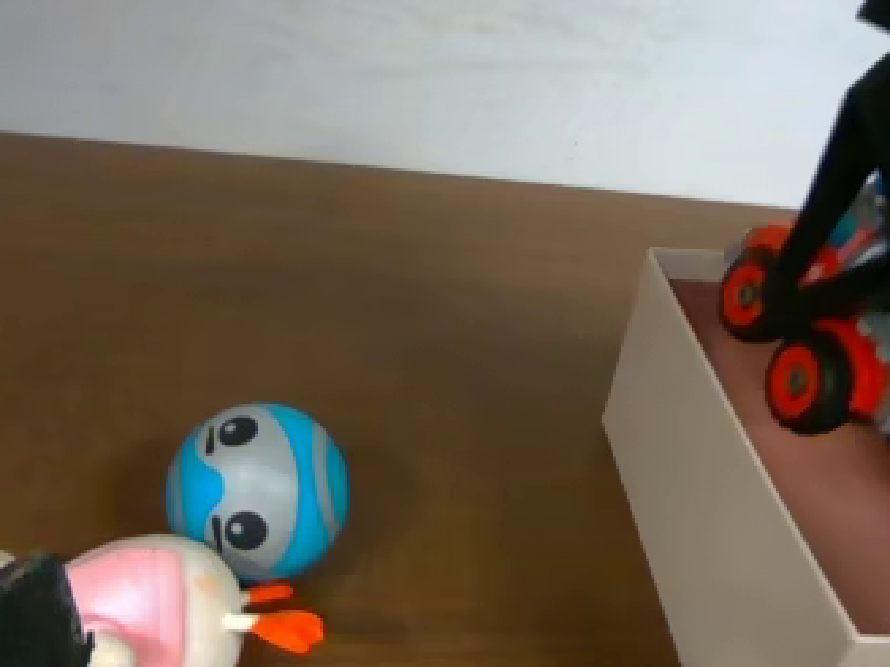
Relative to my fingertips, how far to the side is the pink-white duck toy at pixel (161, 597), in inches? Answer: Should be 3.6 in left.
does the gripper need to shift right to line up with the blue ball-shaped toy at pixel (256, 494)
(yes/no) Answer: no
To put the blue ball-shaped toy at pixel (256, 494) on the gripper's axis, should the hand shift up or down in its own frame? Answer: The gripper should go down.
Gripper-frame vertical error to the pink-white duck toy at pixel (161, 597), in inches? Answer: It's 4.2 in down in the gripper's frame.
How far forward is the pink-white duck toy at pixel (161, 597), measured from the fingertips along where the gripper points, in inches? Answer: The pink-white duck toy at pixel (161, 597): 4.0 in.
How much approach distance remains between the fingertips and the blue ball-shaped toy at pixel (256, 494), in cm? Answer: 14.3 cm from the fingertips.
